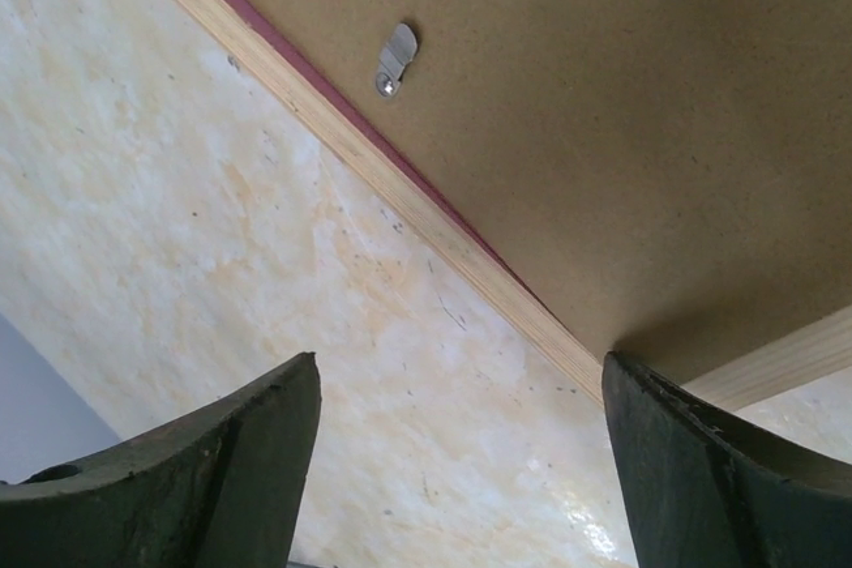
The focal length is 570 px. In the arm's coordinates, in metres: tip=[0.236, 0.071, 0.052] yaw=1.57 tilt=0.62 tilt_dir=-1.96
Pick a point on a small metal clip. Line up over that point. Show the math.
Small metal clip: pixel (398, 51)
Spot straight below the gripper: (508, 313)
Gap right in the picture ≈ -0.032 m
Gap up in the picture ≈ 0.069 m
Picture right, in the arm's axes = (cos(yaw), sin(yaw)) = (cos(1.57), sin(1.57)) = (0.001, 1.000)
Picture up, in the arm's axes = (-sin(yaw), cos(yaw)) = (-1.000, 0.001)
Move = gap right × picture right + gap up × picture up = -0.032 × (0.001, 1.000) + 0.069 × (-1.000, 0.001) = (-0.069, -0.032) m
Target = tip + move = (0.236, 0.071) + (-0.069, -0.032) = (0.167, 0.039) m
Length of the move = √((-0.069)² + (-0.032)²) = 0.076 m
Lined up already (within 0.02 m)? 0.076 ≥ 0.02, so no
